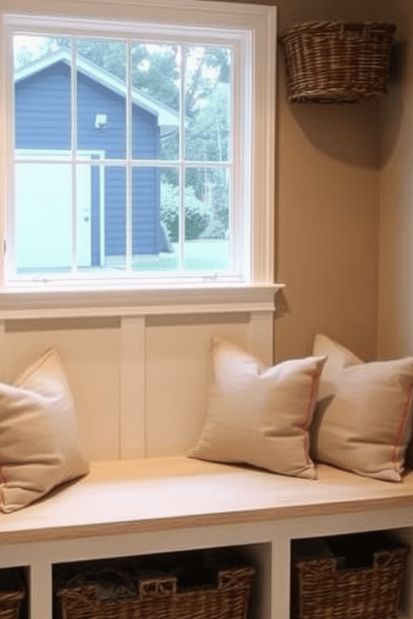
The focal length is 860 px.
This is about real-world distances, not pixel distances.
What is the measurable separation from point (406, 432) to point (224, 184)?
3.85 ft

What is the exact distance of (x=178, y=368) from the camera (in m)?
3.32

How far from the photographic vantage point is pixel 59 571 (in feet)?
9.89

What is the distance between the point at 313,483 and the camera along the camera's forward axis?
3.05 meters

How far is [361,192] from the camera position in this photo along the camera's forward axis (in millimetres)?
3493

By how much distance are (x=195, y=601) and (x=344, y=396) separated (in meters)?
0.90

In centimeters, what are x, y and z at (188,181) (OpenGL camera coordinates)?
(-7, 50, -338)

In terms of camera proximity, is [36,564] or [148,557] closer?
[36,564]

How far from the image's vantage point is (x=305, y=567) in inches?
118

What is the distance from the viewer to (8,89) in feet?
10.0

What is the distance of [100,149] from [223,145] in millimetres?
499

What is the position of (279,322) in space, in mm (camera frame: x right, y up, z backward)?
(286, -51, -3443)

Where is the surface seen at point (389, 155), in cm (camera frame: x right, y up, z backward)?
(72, 61, -343)

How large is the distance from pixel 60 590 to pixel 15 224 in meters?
1.30

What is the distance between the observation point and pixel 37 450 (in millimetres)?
2802

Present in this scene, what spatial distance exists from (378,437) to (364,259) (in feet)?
2.49

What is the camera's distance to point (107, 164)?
3.25m

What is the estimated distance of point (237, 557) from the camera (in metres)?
3.15

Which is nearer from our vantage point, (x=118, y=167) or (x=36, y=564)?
(x=36, y=564)

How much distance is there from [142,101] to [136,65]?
0.14 meters
